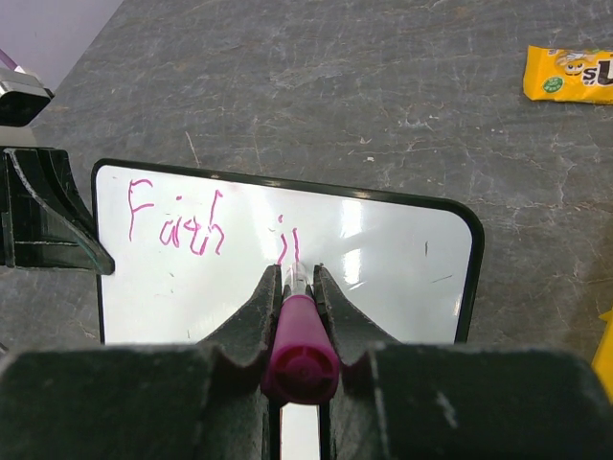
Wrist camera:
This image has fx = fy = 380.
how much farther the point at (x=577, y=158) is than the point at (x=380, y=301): 0.108 m
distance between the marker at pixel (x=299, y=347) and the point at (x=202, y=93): 0.511 m
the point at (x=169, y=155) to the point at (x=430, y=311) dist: 0.402 m
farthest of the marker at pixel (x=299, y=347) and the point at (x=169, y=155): The point at (x=169, y=155)
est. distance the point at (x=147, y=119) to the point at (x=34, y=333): 0.312 m
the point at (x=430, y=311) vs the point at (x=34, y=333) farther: The point at (x=34, y=333)
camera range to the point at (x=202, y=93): 0.516 m
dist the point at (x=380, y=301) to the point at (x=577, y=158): 0.241 m
